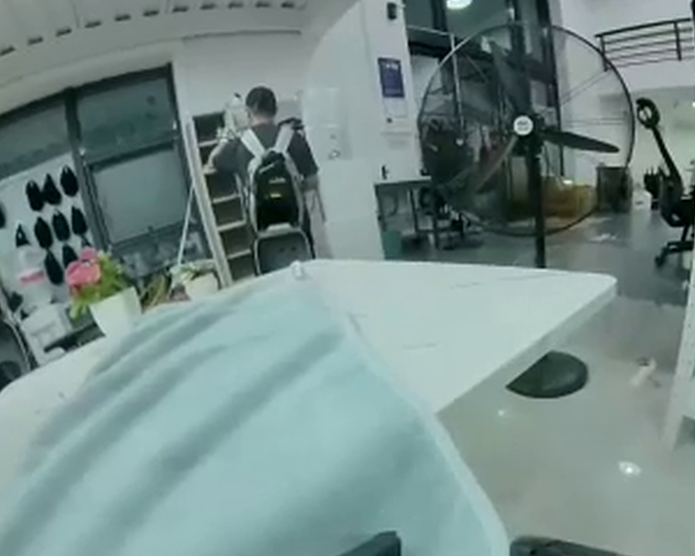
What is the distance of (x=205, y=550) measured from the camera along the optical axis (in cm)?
11.0

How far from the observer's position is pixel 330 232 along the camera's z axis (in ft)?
10.414

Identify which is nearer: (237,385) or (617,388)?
(237,385)

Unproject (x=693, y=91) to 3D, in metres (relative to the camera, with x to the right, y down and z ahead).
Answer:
(4.982, -3.408, 3.710)

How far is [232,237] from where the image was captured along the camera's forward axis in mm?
2904

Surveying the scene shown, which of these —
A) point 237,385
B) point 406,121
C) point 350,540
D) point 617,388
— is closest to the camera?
point 350,540

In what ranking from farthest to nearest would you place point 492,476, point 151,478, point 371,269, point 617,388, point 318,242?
point 318,242 > point 617,388 > point 492,476 > point 371,269 > point 151,478

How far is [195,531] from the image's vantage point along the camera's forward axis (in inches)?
4.65

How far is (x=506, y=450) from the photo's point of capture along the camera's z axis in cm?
98.7

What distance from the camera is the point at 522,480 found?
2.754 feet

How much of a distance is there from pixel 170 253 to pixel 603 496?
3.620m

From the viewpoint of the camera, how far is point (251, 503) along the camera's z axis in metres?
0.122

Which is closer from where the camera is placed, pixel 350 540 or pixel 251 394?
pixel 350 540

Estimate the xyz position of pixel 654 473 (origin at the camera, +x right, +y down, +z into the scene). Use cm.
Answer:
(88.6, 55.0, 65.6)

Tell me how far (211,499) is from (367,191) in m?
3.293

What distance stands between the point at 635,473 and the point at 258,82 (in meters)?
3.827

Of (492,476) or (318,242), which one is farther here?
(318,242)

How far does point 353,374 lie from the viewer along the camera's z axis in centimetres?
17.6

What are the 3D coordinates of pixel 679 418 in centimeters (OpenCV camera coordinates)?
(99.8, 38.5, 69.1)

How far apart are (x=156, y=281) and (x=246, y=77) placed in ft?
6.327

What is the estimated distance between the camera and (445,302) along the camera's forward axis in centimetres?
32.4

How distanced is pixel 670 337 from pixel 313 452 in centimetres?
182.9

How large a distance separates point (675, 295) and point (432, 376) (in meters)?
1.858
